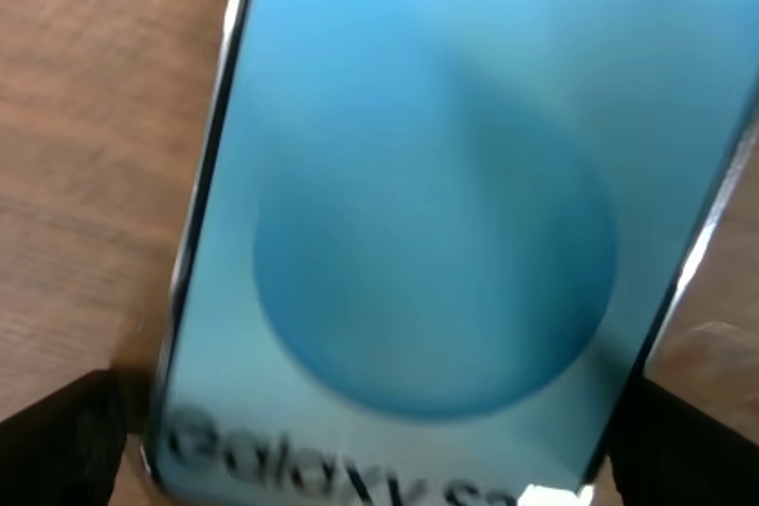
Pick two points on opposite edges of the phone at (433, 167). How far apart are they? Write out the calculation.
True span: about 7.2 cm
Edges: (209, 123), (713, 223)
Span in the image = sqrt((713 - 209)^2 + (223 - 123)^2) = 514 px
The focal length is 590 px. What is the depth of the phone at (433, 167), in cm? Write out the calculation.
Depth = focal length * true span / span in the image = 590 * 7.2 / 514 = 8.3 cm
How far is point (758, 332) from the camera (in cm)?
9.9
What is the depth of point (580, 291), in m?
0.083
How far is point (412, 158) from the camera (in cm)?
7.8
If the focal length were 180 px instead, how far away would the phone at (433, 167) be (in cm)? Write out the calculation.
Depth = focal length * true span / span in the image = 180 * 7.2 / 514 = 2.5 cm
